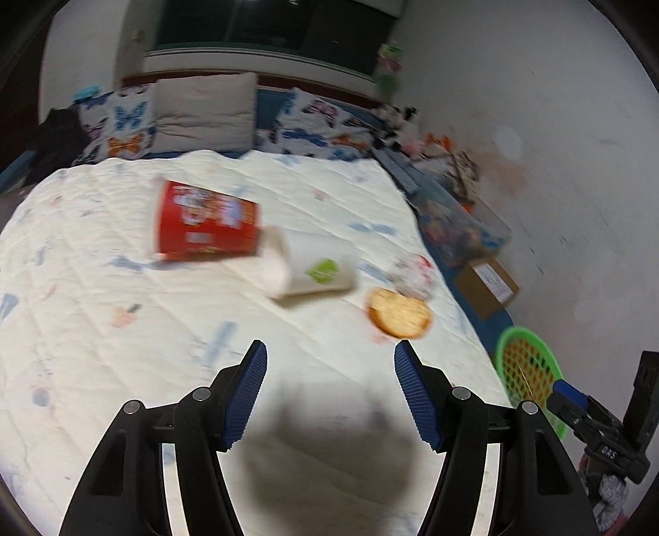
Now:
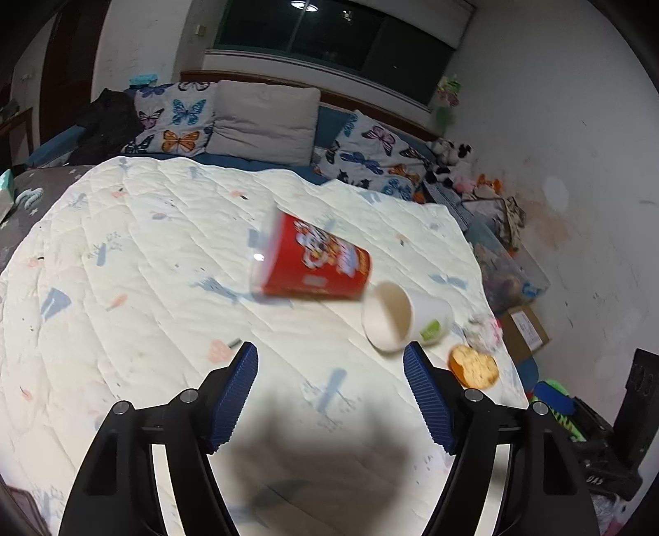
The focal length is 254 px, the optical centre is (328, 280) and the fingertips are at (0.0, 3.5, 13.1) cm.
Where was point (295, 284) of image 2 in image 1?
[182, 244]
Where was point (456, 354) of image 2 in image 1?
[376, 299]
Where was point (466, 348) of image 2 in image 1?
[388, 292]
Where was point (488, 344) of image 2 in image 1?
[416, 285]
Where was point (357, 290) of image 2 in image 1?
[250, 243]
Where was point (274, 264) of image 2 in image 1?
[159, 229]
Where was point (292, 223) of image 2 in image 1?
[172, 188]
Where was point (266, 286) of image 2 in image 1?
[161, 252]
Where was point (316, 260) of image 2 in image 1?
[196, 217]
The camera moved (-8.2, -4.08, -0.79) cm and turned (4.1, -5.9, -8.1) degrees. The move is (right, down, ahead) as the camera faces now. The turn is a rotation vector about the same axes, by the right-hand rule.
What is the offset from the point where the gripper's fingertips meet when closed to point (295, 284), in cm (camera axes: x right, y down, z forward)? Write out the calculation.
Match in image 1: (182, 244)
Lens distortion: too large to triangulate
Depth by eye: about 23.7 cm
Right of the camera = (x - centre x) * depth / focal length = (295 - 328) * 23.7 / 254 = -3.1 cm
Down from the camera = (y - centre y) * depth / focal length = (284 - 280) * 23.7 / 254 = 0.4 cm
From the fingertips = (right, down, depth) - fingertips = (-3.1, 0.4, 23.7) - (0.0, 3.5, 13.1) = (-3.1, -3.1, 10.6) cm
Is that point where the fingertips would close? no
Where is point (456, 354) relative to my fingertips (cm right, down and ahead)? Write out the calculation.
Match in image 1: (376, 299)
Lens distortion: too large to triangulate
Depth by eye: about 26.6 cm
Right of the camera: about 15.3 cm
Down from the camera: about 8.8 cm
From the fingertips = (right, down, depth) - fingertips = (15.3, 8.8, 26.6) - (0.0, 3.5, 13.1) = (15.3, 5.3, 13.5) cm
Is that point where the fingertips would close? no
